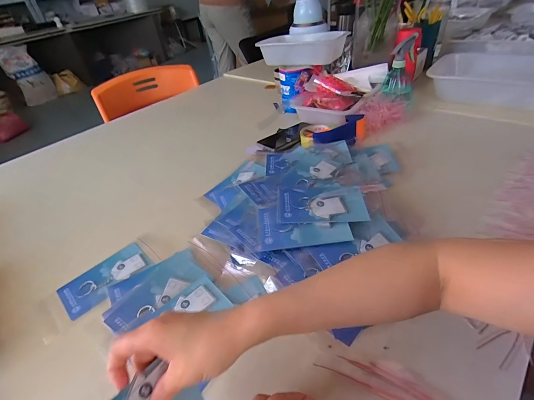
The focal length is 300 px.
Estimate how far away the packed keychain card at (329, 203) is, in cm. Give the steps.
Endpoints: (277, 205), (365, 204)
True size ≈ 14.3 cm
Size in the image = √((365 − 277)² + (205 − 204)²) = 88 px
Depth = focal length × true size / size in the image = 300 × 14.3 / 88 = 48.8 cm
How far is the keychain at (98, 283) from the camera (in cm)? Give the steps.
Endpoints: (63, 307), (144, 253)
True size ≈ 16.0 cm
Size in the image = √((144 − 63)² + (307 − 253)²) = 97 px
Depth = focal length × true size / size in the image = 300 × 16.0 / 97 = 49.5 cm
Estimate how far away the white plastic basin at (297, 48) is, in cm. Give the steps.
Endpoints: (255, 44), (347, 37)
True size ≈ 28.2 cm
Size in the image = √((347 − 255)² + (44 − 37)²) = 92 px
Depth = focal length × true size / size in the image = 300 × 28.2 / 92 = 92.0 cm
